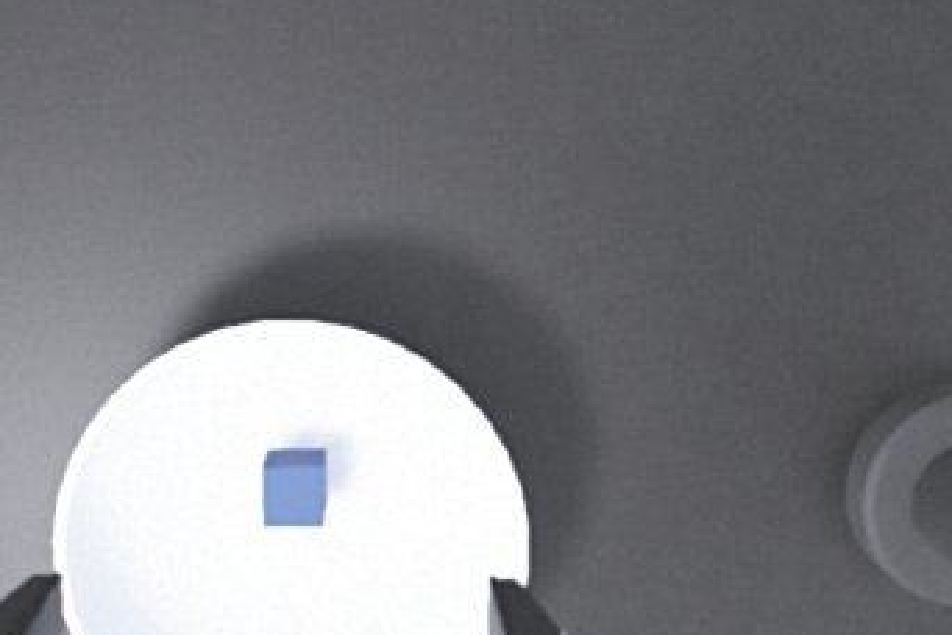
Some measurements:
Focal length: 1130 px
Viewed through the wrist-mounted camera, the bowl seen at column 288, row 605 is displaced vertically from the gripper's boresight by 149 millimetres down.
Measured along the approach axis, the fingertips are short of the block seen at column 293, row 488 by 281 millimetres.
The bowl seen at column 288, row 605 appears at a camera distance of 474 millimetres.
